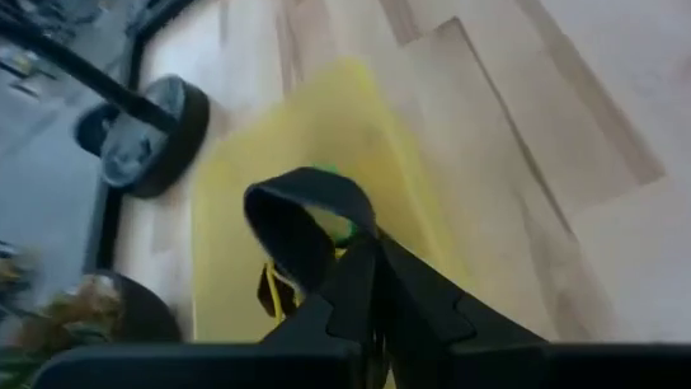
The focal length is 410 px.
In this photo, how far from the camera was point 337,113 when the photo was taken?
24.4 centimetres

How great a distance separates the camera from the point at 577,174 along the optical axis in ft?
0.638

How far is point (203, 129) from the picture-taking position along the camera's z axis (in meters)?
0.379

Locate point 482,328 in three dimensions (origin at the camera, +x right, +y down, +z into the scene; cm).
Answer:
(2.0, 2.0, 6.2)

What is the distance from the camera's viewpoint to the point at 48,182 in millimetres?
2746

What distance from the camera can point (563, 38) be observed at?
224mm

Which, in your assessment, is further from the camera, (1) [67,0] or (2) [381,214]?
(1) [67,0]

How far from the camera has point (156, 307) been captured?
278mm

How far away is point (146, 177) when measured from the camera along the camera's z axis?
36.4 cm

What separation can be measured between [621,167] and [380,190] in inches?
4.79

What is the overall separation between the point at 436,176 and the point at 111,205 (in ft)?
1.089

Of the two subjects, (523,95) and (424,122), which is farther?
(424,122)

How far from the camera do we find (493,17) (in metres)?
0.254

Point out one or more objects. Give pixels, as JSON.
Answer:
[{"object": "dark band", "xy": [299, 212]}]

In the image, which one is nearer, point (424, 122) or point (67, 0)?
point (424, 122)

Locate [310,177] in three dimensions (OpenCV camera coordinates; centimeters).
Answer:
(-1.1, -0.5, 12.5)

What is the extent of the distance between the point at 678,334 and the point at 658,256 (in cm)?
3.0

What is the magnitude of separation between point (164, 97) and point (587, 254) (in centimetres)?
37.3
